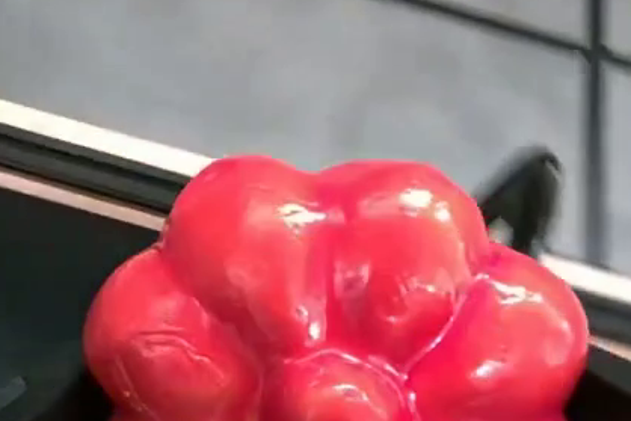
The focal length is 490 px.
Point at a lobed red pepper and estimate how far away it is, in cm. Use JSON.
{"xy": [340, 340], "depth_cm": 7.3}
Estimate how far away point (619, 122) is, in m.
1.495
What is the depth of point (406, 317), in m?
0.072
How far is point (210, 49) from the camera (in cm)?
138.4
